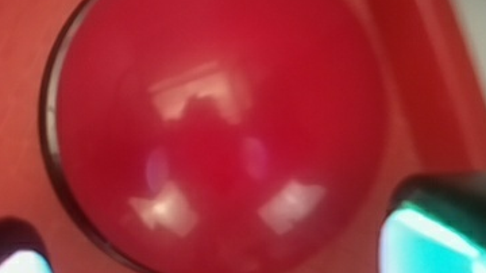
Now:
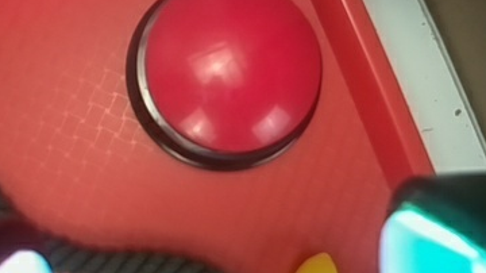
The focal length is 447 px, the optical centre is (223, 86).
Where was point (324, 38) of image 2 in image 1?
[380, 54]
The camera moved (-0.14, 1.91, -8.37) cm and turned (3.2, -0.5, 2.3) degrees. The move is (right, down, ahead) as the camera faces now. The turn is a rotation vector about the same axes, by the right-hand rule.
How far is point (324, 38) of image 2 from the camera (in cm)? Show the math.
Match in image 1: (380, 54)
Lens distortion: small
Corrected for the turn = (380, 54) rotated by (-3.2, 0.5, -2.3) degrees = (383, 73)
Shift in x = 383 − 324 = 59 px
Pixels from centre = 383 − 223 = 160 px
Depth = (focal length × move right − pixels from centre × move ahead) / shift = (447 × (-0.14) − 160 × (-8.37)) / 59 = (-62.58 − (-1339.2)) / 59 = 1276.62 / 59 = 21.6 cm
